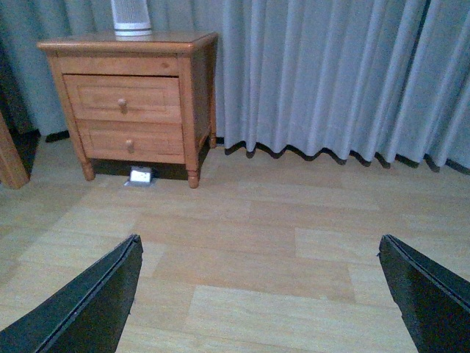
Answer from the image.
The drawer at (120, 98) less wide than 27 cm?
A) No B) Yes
B
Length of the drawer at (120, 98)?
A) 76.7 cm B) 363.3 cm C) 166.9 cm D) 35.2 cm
D
